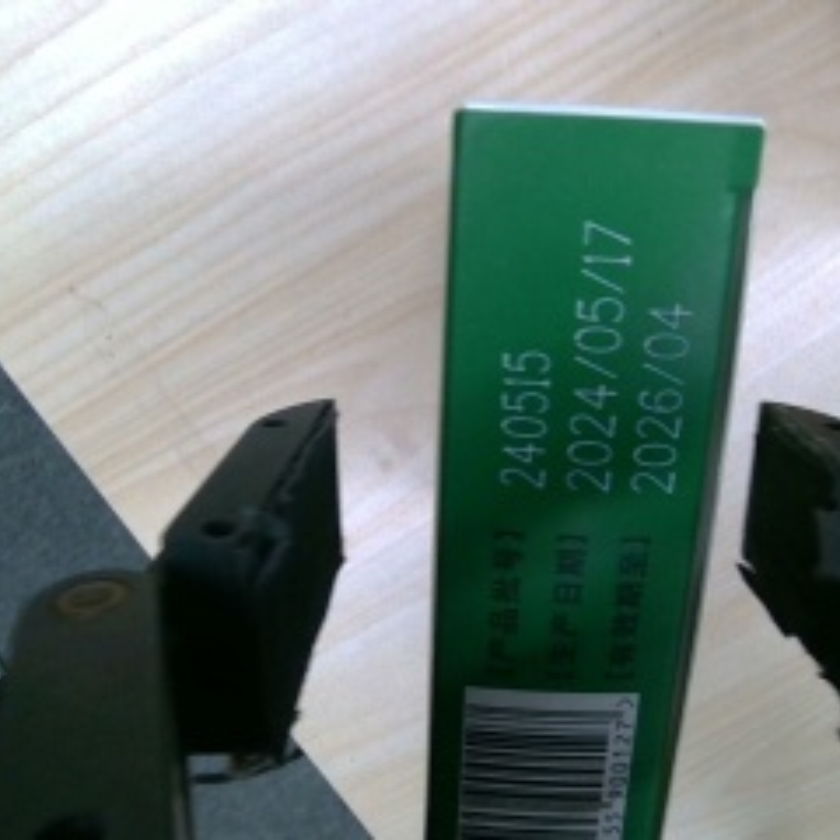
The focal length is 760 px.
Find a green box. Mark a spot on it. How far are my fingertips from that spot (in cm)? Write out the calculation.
Where the fingertips would meet: pixel (543, 470), depth ≈ 11.4 cm
Green box: pixel (600, 194), depth ≈ 6.9 cm
Forward = object depth - fingertip depth = 6.9 - 11.4 = -4.5 cm
Right of the fingertips ≈ 0.2 cm
Down from the fingertips ≈ -2.8 cm
Distance = sqrt(forward^2 + right^2 + down^2) = sqrt((-4.5)^2 + 0.2^2 + (-2.8)^2) = 5.3 cm
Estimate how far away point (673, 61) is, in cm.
19.7
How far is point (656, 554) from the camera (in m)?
0.079
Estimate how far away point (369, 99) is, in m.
0.198
